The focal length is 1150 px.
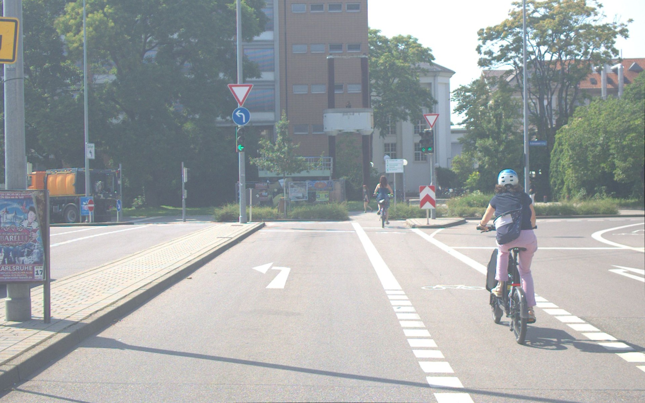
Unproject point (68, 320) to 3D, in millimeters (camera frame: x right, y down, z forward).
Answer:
(-2449, 1191, 11186)

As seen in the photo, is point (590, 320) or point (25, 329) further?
point (590, 320)

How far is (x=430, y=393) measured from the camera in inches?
331

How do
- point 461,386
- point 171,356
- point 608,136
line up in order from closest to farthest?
point 461,386, point 171,356, point 608,136

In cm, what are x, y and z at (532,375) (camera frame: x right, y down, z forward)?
(170, 142, 925)

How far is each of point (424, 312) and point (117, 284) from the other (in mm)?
4212

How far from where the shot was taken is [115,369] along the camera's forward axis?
9211 mm

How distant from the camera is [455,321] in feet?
41.5

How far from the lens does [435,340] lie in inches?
439

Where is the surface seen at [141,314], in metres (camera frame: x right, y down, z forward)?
(-2.00, 1.31, 12.88)

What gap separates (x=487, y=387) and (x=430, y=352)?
173cm

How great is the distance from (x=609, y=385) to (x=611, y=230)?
26069mm

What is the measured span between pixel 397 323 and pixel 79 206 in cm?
5294

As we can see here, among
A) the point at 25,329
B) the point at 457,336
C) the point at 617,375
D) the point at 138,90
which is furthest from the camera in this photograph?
the point at 138,90

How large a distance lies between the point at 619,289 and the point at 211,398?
30.8ft

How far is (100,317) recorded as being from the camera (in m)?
11.5

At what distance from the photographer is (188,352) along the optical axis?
10.2m

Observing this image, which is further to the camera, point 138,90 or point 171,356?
point 138,90

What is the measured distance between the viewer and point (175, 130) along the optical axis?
7607cm

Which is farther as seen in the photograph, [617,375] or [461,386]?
[617,375]

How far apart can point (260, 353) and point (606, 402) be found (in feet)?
10.8

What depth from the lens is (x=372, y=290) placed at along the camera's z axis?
1602cm

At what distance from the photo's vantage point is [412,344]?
10900 millimetres
